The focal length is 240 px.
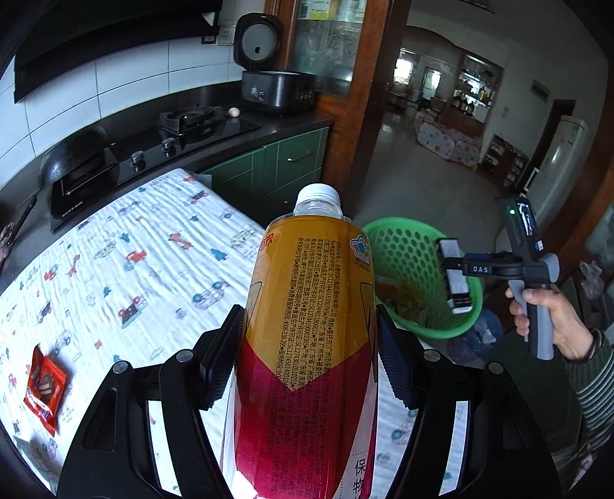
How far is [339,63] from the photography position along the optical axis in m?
0.837

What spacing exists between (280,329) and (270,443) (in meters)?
0.045

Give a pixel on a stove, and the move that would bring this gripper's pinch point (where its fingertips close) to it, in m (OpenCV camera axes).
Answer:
[188,119], offset (-0.415, -0.476, 0.523)

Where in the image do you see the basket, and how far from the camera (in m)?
[407,246], 0.505 m

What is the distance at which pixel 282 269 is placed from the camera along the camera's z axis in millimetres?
103

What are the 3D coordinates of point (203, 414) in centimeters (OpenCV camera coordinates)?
(-10.7, 17.0, 17.9)

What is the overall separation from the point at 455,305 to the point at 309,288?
1.012 feet

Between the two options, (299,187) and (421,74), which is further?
(421,74)

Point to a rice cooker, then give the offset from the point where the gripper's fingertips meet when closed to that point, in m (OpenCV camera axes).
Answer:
[276,88], offset (-0.126, -0.658, 0.643)

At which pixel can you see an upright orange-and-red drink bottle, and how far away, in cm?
(303, 403), 7.2 cm

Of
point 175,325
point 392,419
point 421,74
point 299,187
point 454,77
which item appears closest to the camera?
point 392,419

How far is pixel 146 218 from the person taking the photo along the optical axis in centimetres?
35.6

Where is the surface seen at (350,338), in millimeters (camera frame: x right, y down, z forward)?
(16, 35, 87)

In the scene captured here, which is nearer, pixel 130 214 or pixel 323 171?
pixel 130 214

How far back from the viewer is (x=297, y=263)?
10.3cm

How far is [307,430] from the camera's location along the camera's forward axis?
6.5 cm

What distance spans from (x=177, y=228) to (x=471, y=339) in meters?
1.198

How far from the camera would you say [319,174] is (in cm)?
113.9

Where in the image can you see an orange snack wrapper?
[42,384]

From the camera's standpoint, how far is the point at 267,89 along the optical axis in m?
0.787

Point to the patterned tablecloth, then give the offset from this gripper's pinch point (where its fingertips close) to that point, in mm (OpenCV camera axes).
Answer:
(154, 250), offset (-241, -31, 182)

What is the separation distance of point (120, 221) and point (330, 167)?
3.267 feet

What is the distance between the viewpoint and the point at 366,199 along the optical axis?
1923mm
